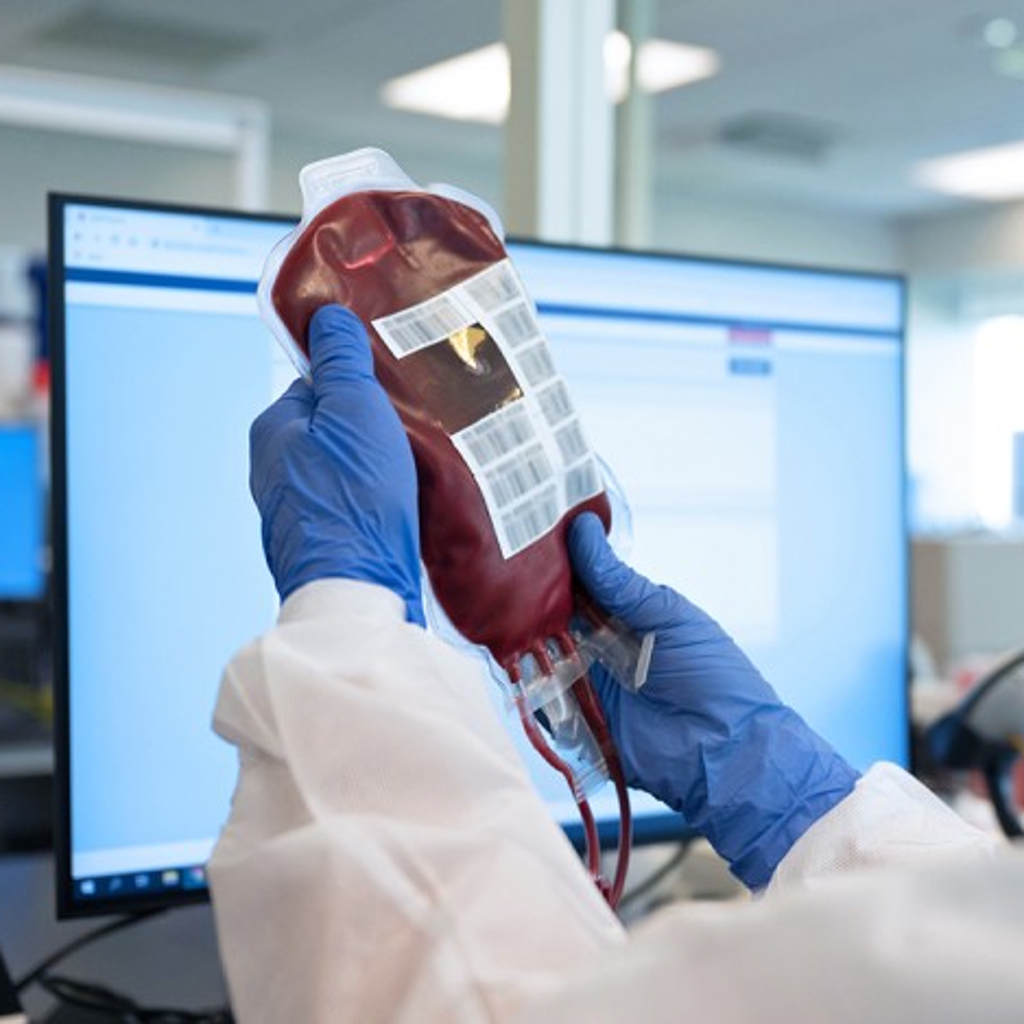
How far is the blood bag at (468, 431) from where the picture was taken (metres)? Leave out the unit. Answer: 0.823
